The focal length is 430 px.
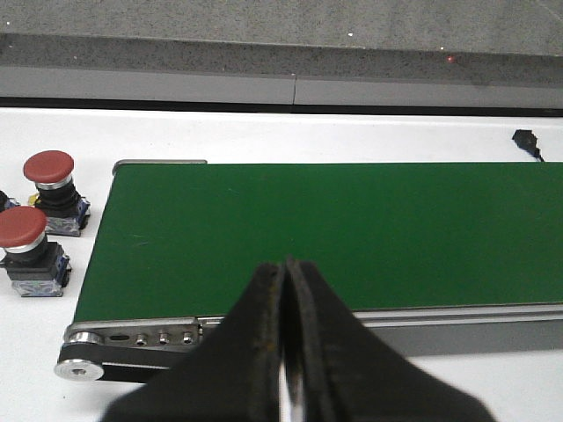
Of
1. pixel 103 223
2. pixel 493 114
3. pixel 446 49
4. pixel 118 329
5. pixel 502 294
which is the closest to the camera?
pixel 118 329

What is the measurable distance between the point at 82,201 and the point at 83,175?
7.0cm

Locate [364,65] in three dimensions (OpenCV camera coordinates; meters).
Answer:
(0.101, -0.156, 0.532)

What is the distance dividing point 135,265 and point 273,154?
0.245 m

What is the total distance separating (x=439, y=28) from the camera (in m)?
0.571

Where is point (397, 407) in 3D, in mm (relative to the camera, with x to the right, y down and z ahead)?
(14, 25, 52)

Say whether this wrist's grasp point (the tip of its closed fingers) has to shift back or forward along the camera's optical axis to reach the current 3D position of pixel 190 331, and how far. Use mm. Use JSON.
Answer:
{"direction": "forward", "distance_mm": 163}

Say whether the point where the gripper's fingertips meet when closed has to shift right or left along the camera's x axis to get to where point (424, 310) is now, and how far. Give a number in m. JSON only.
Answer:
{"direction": "right", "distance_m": 0.098}

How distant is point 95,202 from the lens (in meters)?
0.434

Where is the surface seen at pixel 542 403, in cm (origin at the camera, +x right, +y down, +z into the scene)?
(19.4, 15.7, 32.5)

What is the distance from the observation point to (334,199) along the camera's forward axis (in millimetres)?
367

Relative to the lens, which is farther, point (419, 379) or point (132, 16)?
point (132, 16)

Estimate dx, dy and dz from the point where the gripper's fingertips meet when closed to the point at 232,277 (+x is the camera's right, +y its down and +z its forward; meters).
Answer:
(-0.034, 0.026, 0.188)

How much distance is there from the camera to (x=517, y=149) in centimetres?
55.2

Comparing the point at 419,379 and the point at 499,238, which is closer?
the point at 419,379

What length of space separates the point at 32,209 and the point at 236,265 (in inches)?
6.23

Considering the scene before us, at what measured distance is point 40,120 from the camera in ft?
1.702

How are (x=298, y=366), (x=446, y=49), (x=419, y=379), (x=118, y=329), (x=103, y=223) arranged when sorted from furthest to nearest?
(x=446, y=49)
(x=103, y=223)
(x=118, y=329)
(x=298, y=366)
(x=419, y=379)

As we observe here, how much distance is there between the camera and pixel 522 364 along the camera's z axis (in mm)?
347

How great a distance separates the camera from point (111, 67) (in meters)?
0.510

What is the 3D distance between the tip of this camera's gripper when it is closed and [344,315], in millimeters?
37

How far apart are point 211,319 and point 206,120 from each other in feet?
1.050

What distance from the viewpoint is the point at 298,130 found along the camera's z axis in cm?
54.6

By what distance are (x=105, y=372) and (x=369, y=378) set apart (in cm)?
25.2

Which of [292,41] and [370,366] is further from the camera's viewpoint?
[292,41]

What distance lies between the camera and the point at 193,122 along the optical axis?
540mm

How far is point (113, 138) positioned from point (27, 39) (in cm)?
13.6
